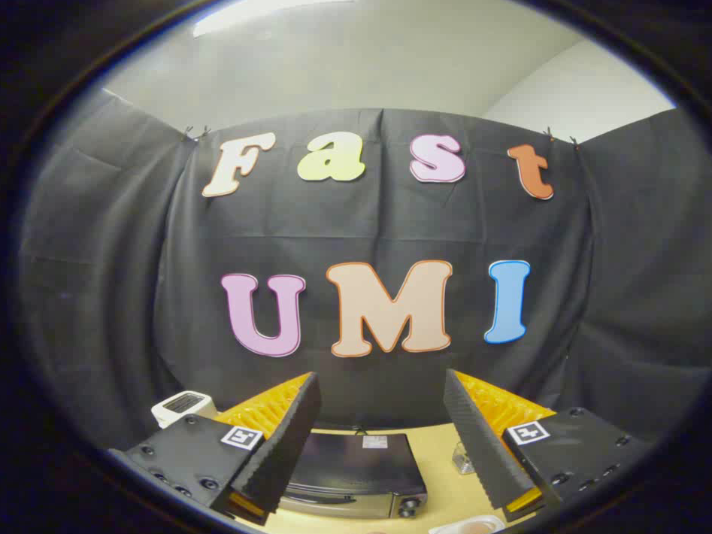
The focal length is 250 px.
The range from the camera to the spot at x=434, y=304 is 26 in.
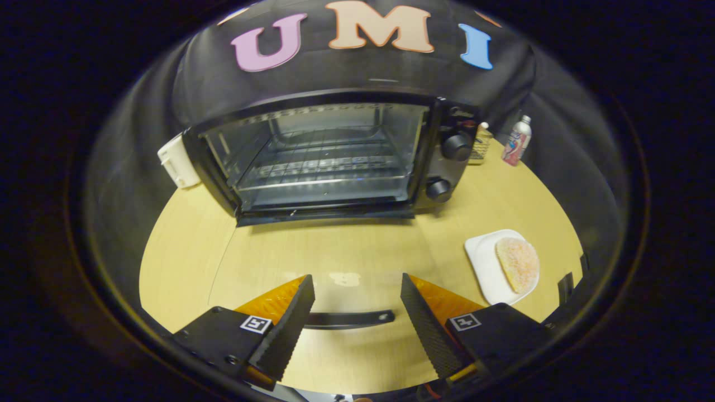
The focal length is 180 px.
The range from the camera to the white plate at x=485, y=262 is 8 in.
